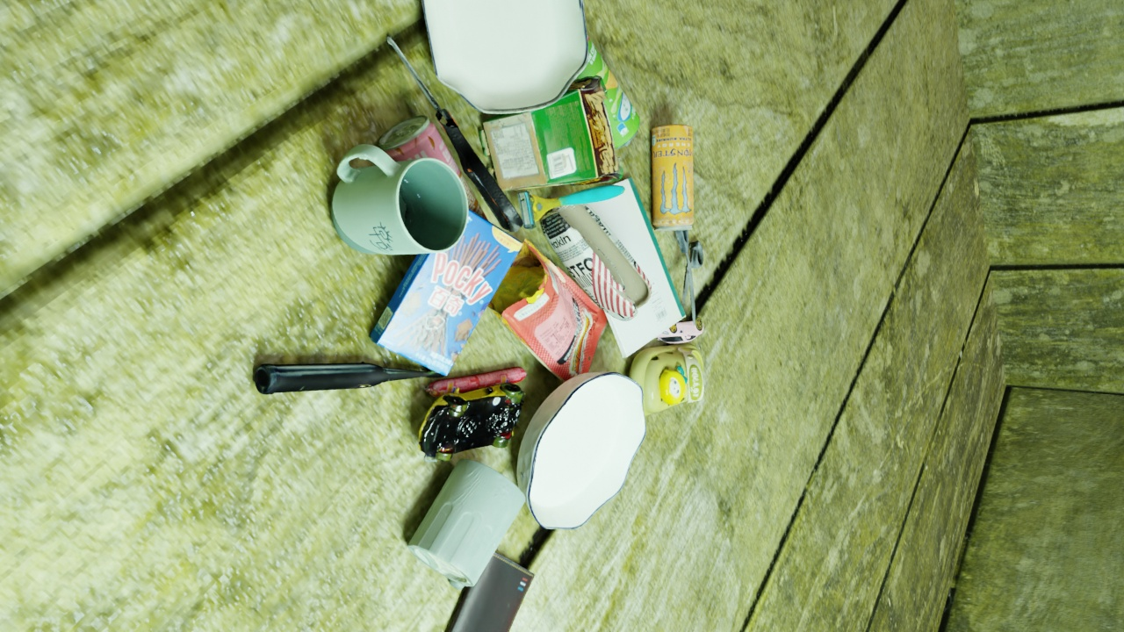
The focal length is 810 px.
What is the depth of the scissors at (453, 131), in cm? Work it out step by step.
Edges: (387, 38), (517, 231)
Real size across the view: about 23.1 cm
Size in the image = sqrt((517 - 387)^2 + (231 - 38)^2) = 233 px
Depth = focal length * real size / size in the image = 810 * 23.1 / 233 = 80.3 cm
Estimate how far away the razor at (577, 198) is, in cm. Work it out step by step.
Edges: (517, 199), (624, 190)
Real size across the view: about 12.2 cm
Size in the image = sqrt((624 - 517)^2 + (199 - 190)^2) = 107 px
Depth = focal length * real size / size in the image = 810 * 12.2 / 107 = 92.4 cm
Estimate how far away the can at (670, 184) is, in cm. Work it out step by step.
Edges: (672, 124), (672, 230)
Real size across the view: about 15.1 cm
Size in the image = 230 - 124 = 106 px
Depth = focal length * real size / size in the image = 810 * 15.1 / 106 = 115.4 cm
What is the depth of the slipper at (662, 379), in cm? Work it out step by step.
Edges: (628, 375), (704, 375)
Real size across the view: about 10.8 cm
Size in the image = 704 - 628 = 76 px
Depth = focal length * real size / size in the image = 810 * 10.8 / 76 = 115.1 cm
